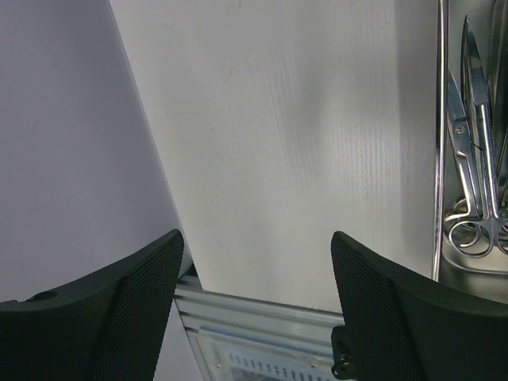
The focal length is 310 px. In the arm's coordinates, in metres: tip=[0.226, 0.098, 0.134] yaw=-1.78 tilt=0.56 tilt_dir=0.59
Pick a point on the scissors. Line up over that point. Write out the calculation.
Scissors: pixel (482, 217)
Spot straight below the gripper: (321, 152)
Offset right in the image ~ 0.119 m
Offset up in the image ~ -0.028 m
Image right, in the arm's axes = (cos(yaw), sin(yaw)) = (cos(-1.78), sin(-1.78)) = (-0.208, -0.978)
Image up, in the arm's axes = (-sin(yaw), cos(yaw)) = (0.978, -0.208)
Move = offset right * image right + offset up * image up = 0.119 * (-0.208, -0.978) + (-0.028) * (0.978, -0.208) = (-0.052, -0.111) m
Target = tip + move = (0.226, 0.098) + (-0.052, -0.111) = (0.174, -0.013) m
Distance to move = sqrt((-0.052)**2 + (-0.111)**2) = 0.123 m
Already lined up (within 0.02 m)? 0.123 >= 0.02, so no
